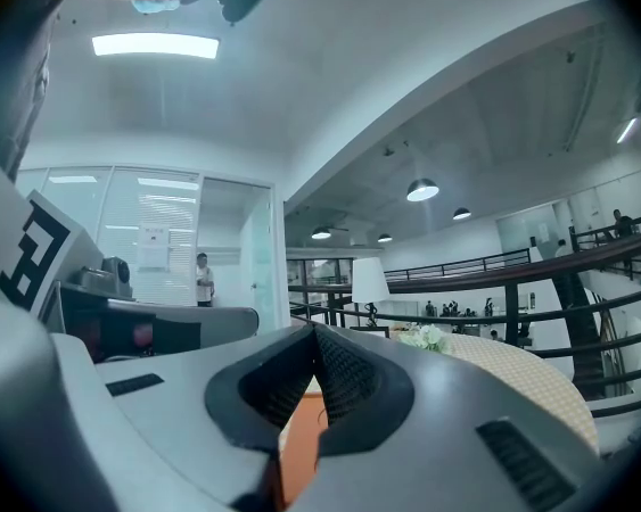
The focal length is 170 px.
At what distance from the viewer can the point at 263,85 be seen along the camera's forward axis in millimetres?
1380

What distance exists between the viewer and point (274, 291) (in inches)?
76.49

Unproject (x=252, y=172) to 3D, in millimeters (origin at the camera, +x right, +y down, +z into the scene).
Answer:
(-875, -1061, 1947)

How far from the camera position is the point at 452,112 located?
1.669 m

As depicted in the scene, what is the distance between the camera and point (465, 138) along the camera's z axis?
6.861 feet

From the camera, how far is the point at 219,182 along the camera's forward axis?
1.780 meters

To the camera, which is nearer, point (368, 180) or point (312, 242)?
point (368, 180)

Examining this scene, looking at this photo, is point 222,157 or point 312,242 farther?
point 312,242

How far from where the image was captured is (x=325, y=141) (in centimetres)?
149.0

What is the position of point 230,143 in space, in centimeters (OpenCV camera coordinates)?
(-117.9, -144.8, 180.8)

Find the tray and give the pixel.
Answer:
(295, 445)

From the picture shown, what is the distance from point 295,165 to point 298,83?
996 mm

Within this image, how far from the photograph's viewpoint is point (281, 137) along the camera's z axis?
7.063ft

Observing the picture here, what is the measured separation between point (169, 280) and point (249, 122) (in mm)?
2202

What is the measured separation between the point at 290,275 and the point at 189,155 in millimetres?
3943

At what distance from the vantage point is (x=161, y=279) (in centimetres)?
128.5

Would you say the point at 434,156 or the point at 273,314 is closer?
the point at 273,314

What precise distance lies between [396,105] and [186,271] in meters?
2.267
